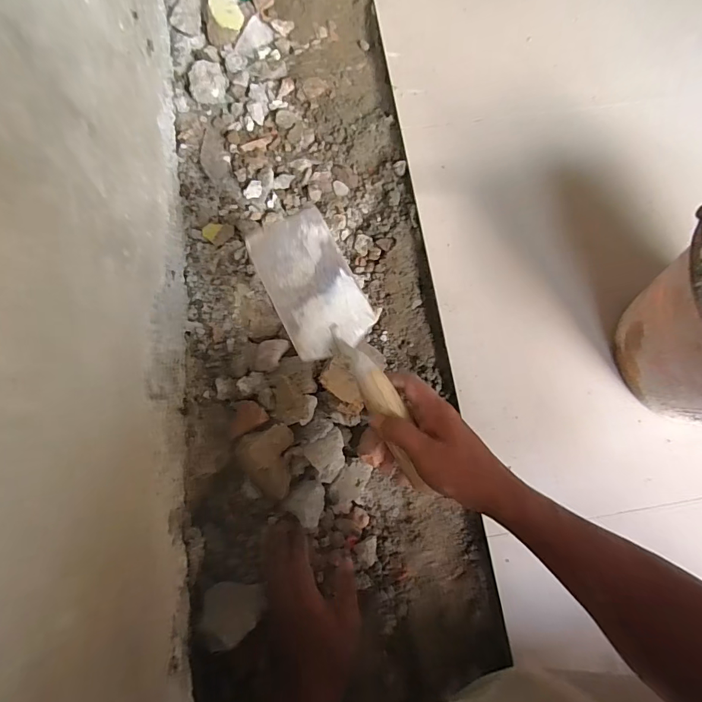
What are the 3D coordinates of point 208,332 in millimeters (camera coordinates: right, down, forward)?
(-189, -24, 548)

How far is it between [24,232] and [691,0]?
3.443ft

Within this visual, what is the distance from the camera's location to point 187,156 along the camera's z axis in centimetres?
59.9

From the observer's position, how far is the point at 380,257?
2.038 ft

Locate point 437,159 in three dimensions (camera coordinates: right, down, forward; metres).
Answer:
(0.133, -0.294, 0.634)

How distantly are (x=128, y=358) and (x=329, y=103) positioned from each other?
52.0 centimetres

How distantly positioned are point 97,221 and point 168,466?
24.0 cm

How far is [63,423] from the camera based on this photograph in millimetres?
270

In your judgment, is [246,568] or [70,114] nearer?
[70,114]

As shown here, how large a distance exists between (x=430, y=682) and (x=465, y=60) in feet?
2.978

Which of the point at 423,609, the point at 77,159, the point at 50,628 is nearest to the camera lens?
the point at 50,628

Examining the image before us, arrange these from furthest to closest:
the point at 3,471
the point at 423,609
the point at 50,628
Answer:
the point at 423,609
the point at 50,628
the point at 3,471

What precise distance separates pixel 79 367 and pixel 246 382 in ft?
0.799

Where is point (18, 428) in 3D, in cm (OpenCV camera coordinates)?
(-18.4, 4.3, 23.0)

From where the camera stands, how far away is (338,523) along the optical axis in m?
0.537

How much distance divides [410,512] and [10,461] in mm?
440

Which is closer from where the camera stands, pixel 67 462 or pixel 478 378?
pixel 67 462

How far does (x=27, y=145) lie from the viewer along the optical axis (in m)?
0.270

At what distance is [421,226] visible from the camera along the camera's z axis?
0.610 m

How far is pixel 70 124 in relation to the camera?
33.0 cm

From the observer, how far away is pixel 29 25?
295 millimetres

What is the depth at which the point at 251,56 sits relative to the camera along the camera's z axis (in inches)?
26.59

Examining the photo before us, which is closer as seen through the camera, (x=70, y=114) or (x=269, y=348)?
(x=70, y=114)
